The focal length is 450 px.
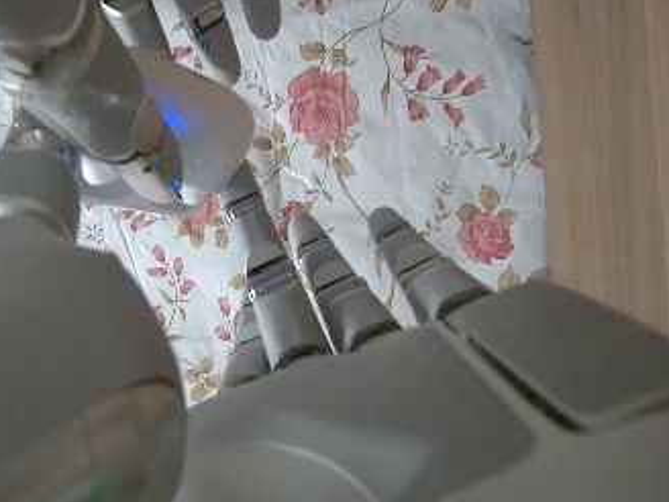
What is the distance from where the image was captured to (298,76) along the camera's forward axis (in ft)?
1.699

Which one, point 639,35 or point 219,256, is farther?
point 219,256

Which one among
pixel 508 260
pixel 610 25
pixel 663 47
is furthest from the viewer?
pixel 508 260

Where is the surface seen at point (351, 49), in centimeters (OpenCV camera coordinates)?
(1.5, -20.4, 51.2)

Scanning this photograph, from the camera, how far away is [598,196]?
0.377 metres

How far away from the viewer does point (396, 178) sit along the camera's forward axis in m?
0.503

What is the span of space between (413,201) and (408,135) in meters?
0.064

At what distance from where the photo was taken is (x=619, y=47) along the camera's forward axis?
0.338m

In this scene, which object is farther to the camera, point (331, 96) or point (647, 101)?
point (331, 96)

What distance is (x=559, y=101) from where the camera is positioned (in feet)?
1.402

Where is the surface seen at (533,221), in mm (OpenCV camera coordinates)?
(183, -27, 485)

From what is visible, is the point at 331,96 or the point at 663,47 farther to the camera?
the point at 331,96

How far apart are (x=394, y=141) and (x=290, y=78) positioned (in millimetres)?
135

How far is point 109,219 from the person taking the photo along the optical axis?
0.526 meters

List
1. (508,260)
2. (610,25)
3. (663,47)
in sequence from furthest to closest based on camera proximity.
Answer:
(508,260) > (610,25) > (663,47)

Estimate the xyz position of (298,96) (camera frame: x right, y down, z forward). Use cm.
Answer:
(-4.4, -16.2, 51.8)

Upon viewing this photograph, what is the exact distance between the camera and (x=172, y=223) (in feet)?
1.706

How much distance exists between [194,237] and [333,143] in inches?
7.42

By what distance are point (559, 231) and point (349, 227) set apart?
18.8cm

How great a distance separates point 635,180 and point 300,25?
352 mm

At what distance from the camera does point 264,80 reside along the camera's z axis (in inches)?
20.59

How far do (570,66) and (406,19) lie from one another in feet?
0.578

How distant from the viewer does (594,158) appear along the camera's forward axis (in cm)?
37.8
